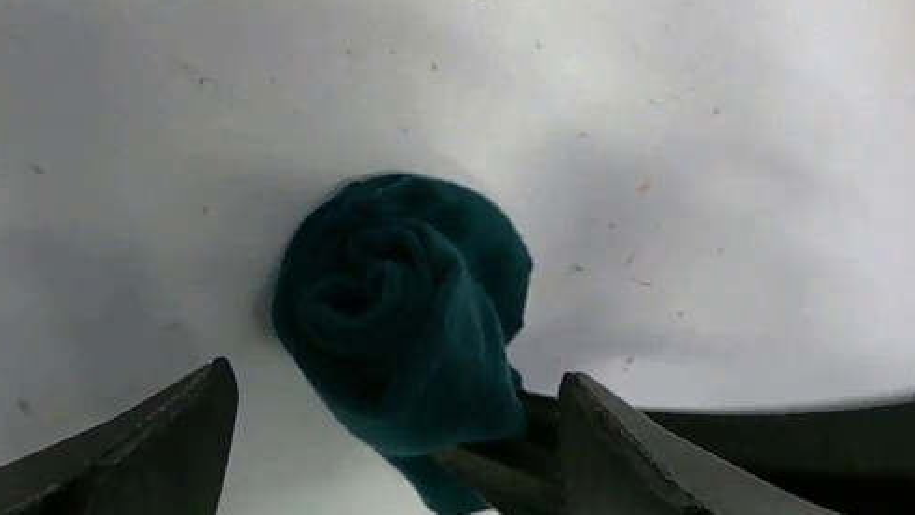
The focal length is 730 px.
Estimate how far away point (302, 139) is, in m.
0.17
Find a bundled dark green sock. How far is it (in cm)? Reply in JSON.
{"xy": [399, 297], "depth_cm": 15.7}
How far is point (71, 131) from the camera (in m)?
0.14
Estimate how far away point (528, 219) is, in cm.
22.5
